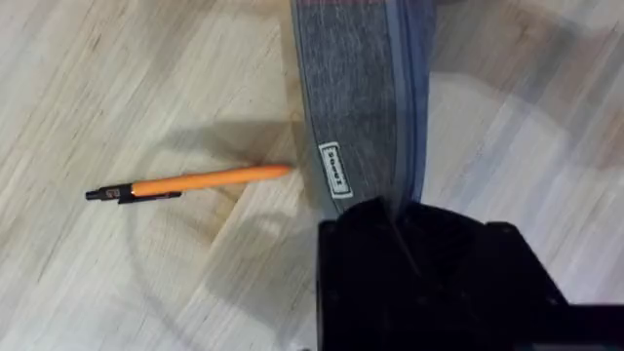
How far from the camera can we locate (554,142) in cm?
28.7

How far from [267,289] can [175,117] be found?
146mm

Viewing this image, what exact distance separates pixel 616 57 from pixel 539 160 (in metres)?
0.11

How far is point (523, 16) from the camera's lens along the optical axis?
282mm

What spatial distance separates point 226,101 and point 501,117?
0.22 metres

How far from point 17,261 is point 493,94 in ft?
1.25

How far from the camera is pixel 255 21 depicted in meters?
0.27

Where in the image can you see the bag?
(361,97)

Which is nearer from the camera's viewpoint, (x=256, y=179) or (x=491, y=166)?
(x=256, y=179)

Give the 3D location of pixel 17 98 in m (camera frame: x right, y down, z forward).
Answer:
(-0.208, -0.057, 0.253)

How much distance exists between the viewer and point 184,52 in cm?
26.2

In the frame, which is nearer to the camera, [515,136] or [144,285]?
[144,285]

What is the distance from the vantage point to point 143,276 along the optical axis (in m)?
0.26

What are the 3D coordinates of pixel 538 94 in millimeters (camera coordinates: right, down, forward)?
(184, -68, 285)

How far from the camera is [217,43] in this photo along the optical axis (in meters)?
0.26

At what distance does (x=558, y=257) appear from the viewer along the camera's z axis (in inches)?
11.41

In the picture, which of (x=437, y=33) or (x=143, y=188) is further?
(x=437, y=33)

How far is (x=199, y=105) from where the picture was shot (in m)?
0.26
